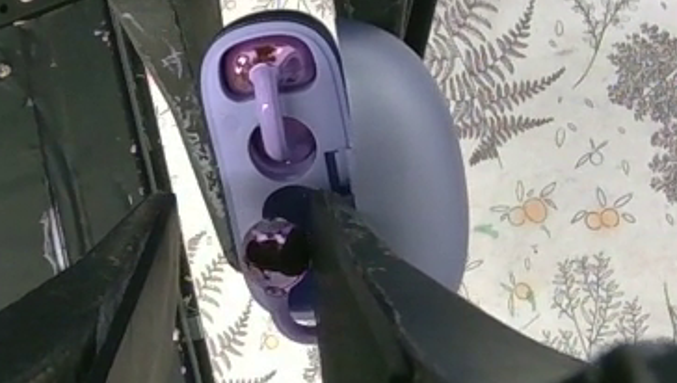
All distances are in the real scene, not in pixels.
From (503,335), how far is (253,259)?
0.275 ft

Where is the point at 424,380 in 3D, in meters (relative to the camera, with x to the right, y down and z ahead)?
(0.007, 0.015, 0.069)

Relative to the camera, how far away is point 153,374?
11.6 cm

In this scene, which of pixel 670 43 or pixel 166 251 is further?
pixel 670 43

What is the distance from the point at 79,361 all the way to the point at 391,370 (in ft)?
0.093

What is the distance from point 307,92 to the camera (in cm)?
15.1

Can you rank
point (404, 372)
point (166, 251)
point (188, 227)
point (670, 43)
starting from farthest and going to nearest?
point (188, 227) > point (670, 43) > point (166, 251) > point (404, 372)

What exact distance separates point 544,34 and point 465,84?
50 millimetres

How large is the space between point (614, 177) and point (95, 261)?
0.379 metres

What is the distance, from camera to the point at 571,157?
443 mm

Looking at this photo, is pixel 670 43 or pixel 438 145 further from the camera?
pixel 670 43

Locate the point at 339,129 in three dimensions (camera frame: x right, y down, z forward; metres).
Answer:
(0.000, -0.012, 0.152)

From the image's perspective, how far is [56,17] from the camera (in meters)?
0.497

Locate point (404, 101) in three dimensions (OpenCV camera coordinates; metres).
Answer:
(0.011, -0.016, 0.139)

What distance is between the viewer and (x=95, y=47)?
1.613ft

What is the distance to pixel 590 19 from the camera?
44.5 cm

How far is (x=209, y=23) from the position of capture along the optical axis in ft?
0.587

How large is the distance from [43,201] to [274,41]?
1.261 ft

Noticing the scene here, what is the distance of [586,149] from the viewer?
1.450 feet

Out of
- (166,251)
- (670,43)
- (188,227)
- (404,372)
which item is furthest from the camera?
(188,227)

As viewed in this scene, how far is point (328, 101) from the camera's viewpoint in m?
0.151

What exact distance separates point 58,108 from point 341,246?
0.423 m

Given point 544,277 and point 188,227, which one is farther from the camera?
point 188,227
